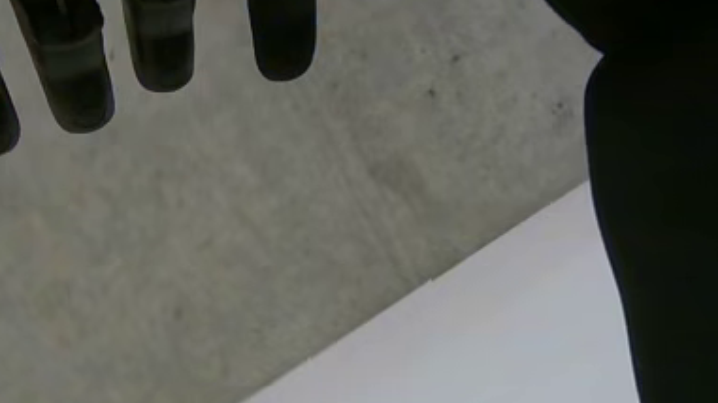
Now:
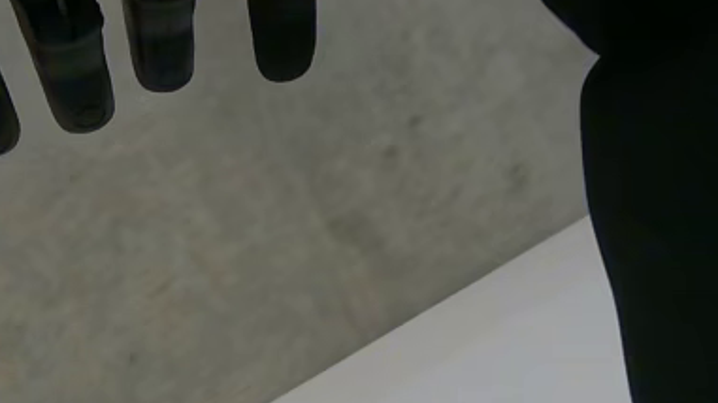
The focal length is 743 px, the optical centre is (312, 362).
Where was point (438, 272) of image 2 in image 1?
[482, 215]
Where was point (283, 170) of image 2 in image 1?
[323, 116]
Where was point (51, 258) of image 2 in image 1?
[95, 216]
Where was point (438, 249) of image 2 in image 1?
[482, 191]
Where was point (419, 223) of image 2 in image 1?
[462, 165]
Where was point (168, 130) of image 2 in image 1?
[205, 79]
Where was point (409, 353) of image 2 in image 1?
[458, 298]
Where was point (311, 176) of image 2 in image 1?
[352, 120]
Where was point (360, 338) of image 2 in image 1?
[406, 285]
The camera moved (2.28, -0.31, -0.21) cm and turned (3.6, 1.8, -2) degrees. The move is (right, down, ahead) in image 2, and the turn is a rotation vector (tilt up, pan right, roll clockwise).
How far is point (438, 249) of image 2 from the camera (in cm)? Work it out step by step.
Same point in image 1: (482, 191)
Lens distortion: small
Without the rotation = (482, 191) rotated by (-3.6, -1.8, 2) degrees = (461, 246)
Shift in x = 461 - 438 = 23 px
Pixels from centre = 461 - 312 = 149 px
Depth = (focal length * move right - pixels from centre * move ahead) / shift = (743 * 2.28 - 149 * (-0.21)) / 23 = (1694.04 - (-31.29)) / 23 = 1725.33 / 23 = 75.0 cm
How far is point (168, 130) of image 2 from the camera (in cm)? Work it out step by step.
Same point in image 1: (205, 79)
Lens distortion: small
Without the rotation = (205, 79) rotated by (-3.6, -1.8, 2) degrees = (193, 126)
Shift in x = 193 - 168 = 25 px
Pixels from centre = 193 - 312 = -119 px
Depth = (focal length * move right - pixels from centre * move ahead) / shift = (743 * 2.28 - (-119) * (-0.21)) / 25 = (1694.04 - 24.99) / 25 = 1669.05 / 25 = 66.8 cm
